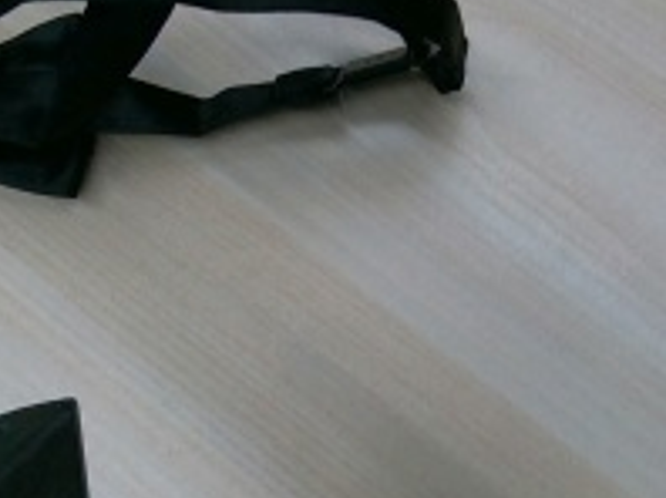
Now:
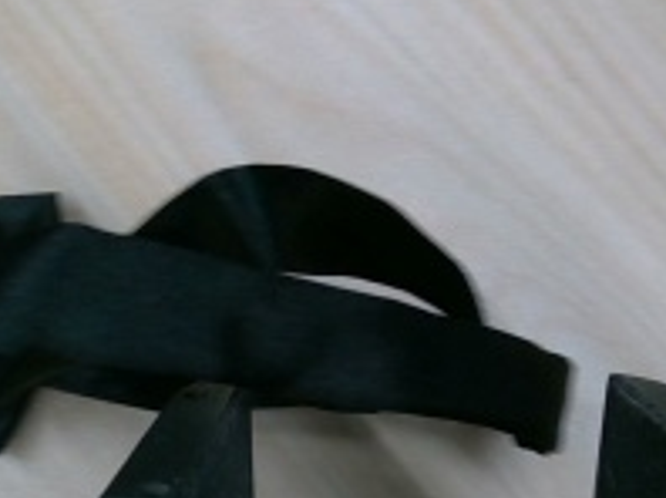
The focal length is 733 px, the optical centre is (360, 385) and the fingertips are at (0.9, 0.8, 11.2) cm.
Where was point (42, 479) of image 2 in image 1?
[110, 215]
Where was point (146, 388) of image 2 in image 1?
[171, 115]
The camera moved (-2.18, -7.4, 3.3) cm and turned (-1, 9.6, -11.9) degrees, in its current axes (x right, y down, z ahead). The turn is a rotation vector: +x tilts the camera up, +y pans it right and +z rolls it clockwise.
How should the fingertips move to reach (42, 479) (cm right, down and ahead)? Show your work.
In image 1: (110, 215)
Lens distortion: small
With the camera's turn undone = (110, 215) rotated by (1, -9.6, 11.9) degrees = (9, 124)
Shift in y = 124 − 479 = -355 px
Pixels from centre = 124 − 385 = -261 px
Depth = (focal length × move down − pixels from centre × move ahead) ÷ shift = (733 × (-7.4) − (-261) × 3.3) ÷ (-355) = (-5424.2 − (-861.3)) ÷ (-355) = -4562.9 ÷ (-355) = 12.9 cm
Right of the camera = (x − centre x) × depth ÷ focal length = (42 − 360) × 12.9 ÷ 733 = -5.6 cm
Down from the camera = (y − centre y) × depth ÷ focal length = (479 − 385) × 12.9 ÷ 733 = 1.7 cm
From the fingertips = (right, down, depth) − fingertips = (-5.6, 1.7, 12.9) − (0.9, 0.8, 11.2) = (-6.5, 0.9, 1.7) cm
Between the fingers? no
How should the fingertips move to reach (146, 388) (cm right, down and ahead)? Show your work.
In image 1: (171, 115)
Lens distortion: small
With the camera's turn undone = (171, 115) rotated by (1, -9.6, 11.9) degrees = (98, 37)
Shift in y = 37 − 388 = -351 px
Pixels from centre = 37 − 385 = -348 px
Depth = (focal length × move down − pixels from centre × move ahead) ÷ shift = (733 × (-7.4) − (-348) × 3.3) ÷ (-351) = (-5424.2 − (-1148.4)) ÷ (-351) = -4275.8 ÷ (-351) = 12.2 cm
Right of the camera = (x − centre x) × depth ÷ focal length = (146 − 360) × 12.2 ÷ 733 = -3.6 cm
Down from the camera = (y − centre y) × depth ÷ focal length = (388 − 385) × 12.2 ÷ 733 = 0.0 cm
From the fingertips = (right, down, depth) − fingertips = (-3.6, 0.0, 12.2) − (0.9, 0.8, 11.2) = (-4.5, -0.8, 1.0) cm
Between the fingers? maybe
